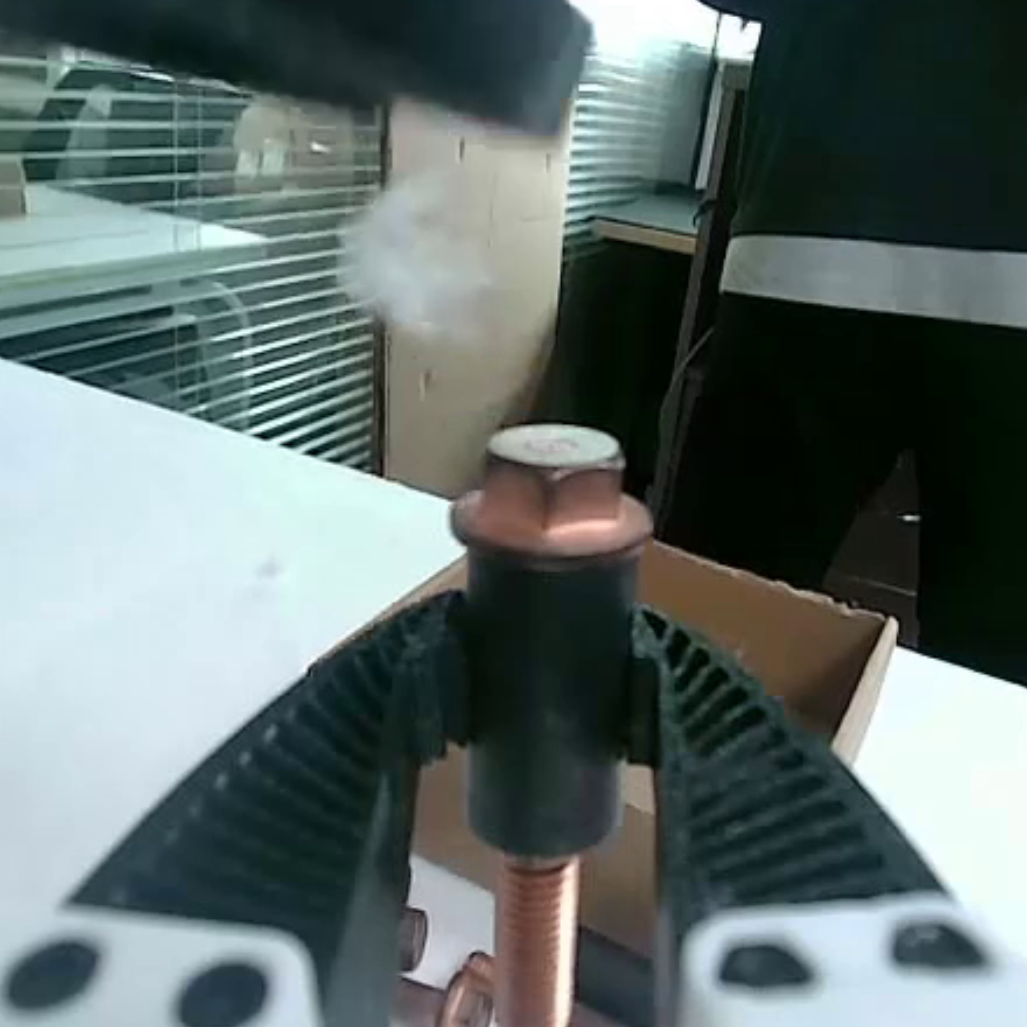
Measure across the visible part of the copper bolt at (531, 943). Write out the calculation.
Actual size ≈ 1.1 cm
Edges: (498, 942), (575, 945)
Size in pixels = √((575 - 498)² + (945 - 942)²) = 77 px
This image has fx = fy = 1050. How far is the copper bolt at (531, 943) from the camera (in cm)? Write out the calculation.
Depth = focal length × actual size / size in pixels = 1050 × 1.1 / 77 = 15.0 cm
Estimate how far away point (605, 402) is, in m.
1.698
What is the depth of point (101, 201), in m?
0.909
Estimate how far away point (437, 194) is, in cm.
114.2
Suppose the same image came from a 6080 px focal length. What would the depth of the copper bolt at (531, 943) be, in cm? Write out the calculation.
Depth = focal length × actual size / size in pixels = 6080 × 1.1 / 77 = 86.9 cm
